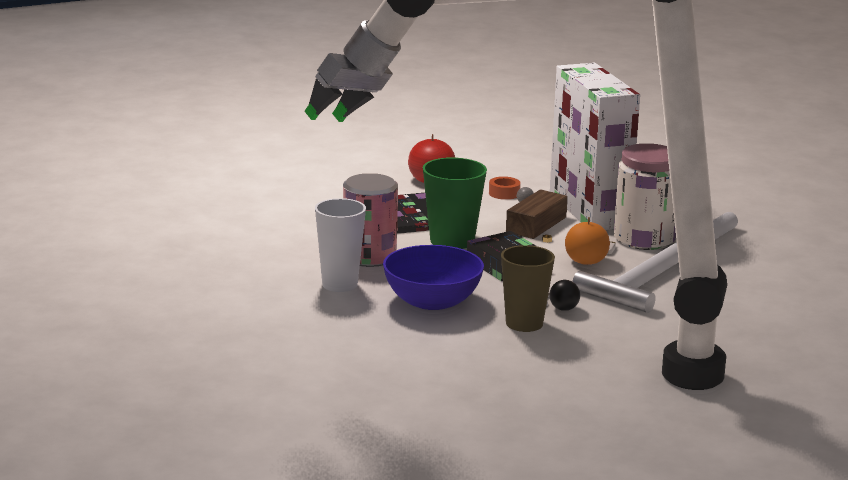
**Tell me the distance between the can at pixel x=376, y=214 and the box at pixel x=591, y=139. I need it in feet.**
1.1 feet

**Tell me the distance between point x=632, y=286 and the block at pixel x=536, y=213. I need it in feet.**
0.7 feet

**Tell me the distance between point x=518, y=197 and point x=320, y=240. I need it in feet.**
1.4 feet

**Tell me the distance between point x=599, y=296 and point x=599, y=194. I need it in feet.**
0.8 feet

